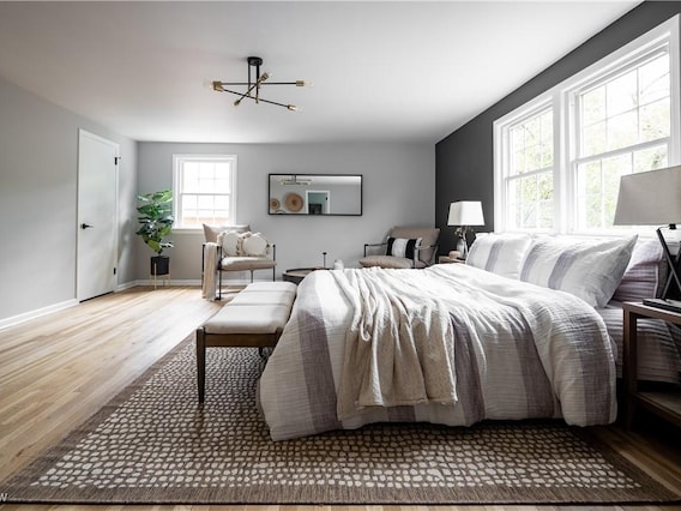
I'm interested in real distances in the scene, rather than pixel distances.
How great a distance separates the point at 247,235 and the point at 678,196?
486cm

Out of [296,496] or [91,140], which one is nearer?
[296,496]

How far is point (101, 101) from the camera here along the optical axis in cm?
416

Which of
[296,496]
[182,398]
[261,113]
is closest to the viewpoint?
[296,496]

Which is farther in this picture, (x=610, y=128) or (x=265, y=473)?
(x=610, y=128)

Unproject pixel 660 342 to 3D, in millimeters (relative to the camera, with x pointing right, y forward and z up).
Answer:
(1496, 1832, -408)

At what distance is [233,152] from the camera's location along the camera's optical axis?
6256 mm

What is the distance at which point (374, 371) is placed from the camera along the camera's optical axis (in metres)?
1.64

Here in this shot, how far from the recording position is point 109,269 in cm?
536

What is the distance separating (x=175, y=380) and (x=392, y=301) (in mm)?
1437

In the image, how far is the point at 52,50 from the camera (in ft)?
9.70

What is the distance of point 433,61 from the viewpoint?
325 cm

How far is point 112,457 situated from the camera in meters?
1.51

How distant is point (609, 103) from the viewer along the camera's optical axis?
2.85 m

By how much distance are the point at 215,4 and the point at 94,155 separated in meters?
3.53

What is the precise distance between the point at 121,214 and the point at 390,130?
426 centimetres

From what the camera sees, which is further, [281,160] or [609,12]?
[281,160]

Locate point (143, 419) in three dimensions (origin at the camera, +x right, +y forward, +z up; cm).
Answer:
(-98, 182, -81)

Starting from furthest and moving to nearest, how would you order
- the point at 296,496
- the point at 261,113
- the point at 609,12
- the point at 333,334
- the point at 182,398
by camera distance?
1. the point at 261,113
2. the point at 609,12
3. the point at 182,398
4. the point at 333,334
5. the point at 296,496

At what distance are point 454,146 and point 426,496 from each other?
5031 millimetres

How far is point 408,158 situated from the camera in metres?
6.46

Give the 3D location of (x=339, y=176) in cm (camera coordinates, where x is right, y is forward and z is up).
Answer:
(-2, 633, 132)

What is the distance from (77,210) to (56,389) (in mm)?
3177
